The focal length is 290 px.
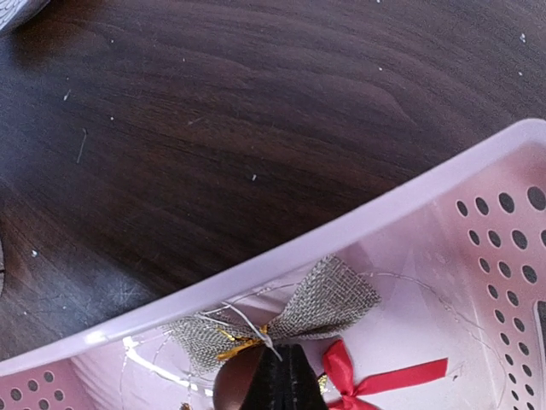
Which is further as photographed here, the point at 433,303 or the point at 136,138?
the point at 136,138

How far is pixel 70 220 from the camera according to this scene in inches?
6.22

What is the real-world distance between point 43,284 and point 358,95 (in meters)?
0.25

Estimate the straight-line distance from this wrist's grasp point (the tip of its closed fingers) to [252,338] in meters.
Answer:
0.04

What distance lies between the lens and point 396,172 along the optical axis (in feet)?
0.45

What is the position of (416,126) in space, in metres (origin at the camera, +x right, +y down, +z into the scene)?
(0.073, -0.040, 0.137)

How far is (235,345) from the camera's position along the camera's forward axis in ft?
0.42

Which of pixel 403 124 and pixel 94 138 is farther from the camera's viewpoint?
pixel 94 138

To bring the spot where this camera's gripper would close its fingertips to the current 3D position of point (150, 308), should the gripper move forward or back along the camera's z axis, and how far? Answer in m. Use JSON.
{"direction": "back", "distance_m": 0.031}

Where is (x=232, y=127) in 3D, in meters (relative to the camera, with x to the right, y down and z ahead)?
(-0.023, -0.040, 0.148)

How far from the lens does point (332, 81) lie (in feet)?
0.47

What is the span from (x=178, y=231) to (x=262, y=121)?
0.07m

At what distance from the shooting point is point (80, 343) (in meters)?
0.06

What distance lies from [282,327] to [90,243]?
0.13m

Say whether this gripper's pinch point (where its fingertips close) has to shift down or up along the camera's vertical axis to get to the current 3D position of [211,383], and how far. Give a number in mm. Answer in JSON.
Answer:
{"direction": "down", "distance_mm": 46}

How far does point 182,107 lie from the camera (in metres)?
0.15

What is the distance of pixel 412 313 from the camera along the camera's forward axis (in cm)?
12.7

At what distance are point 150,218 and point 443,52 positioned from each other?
196 millimetres

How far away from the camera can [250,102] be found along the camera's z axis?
0.15 meters

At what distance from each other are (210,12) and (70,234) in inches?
6.73

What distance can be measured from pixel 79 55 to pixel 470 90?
0.27 m

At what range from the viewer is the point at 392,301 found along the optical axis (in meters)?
0.13

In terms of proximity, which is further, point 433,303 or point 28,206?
point 28,206

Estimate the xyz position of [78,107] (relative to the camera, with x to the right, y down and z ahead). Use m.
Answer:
(-0.139, -0.067, 0.162)

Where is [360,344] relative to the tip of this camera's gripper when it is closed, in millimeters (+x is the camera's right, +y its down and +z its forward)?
(40, 16, 37)
